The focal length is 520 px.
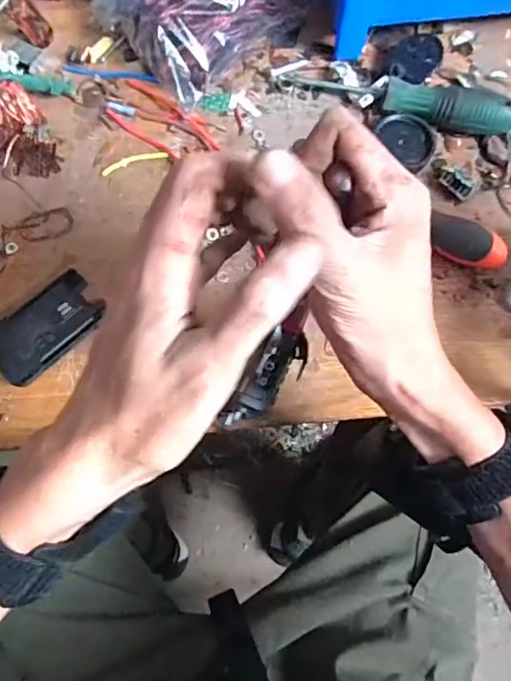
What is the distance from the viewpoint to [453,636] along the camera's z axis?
485mm

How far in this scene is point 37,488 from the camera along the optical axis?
213 millimetres

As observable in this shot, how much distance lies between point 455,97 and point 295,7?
0.547 ft

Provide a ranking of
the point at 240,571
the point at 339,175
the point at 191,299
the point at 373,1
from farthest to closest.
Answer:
the point at 240,571 > the point at 373,1 > the point at 339,175 > the point at 191,299

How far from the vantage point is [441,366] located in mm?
253

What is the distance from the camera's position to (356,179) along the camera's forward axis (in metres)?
0.23

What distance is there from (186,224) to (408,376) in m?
0.12

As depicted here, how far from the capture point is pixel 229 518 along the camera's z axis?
1020mm

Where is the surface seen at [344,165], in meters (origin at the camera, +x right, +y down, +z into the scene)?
(0.037, -0.074, 0.227)

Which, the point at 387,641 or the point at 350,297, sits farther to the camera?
the point at 387,641

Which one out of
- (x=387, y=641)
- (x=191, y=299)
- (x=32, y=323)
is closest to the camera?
(x=191, y=299)

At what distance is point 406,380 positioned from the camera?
0.797 ft

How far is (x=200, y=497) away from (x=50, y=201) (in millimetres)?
721

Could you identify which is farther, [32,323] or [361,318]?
[32,323]

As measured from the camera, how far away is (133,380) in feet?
0.65

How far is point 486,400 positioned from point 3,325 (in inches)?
14.97

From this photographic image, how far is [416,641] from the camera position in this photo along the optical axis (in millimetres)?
478

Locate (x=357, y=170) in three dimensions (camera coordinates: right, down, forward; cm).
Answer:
(4.2, -7.0, 22.3)

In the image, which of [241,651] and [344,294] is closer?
[344,294]

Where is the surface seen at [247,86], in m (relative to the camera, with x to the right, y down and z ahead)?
(-0.008, -0.226, 0.475)

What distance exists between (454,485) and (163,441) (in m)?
0.15

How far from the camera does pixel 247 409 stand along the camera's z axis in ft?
1.13

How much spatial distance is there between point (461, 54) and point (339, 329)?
16.21 inches
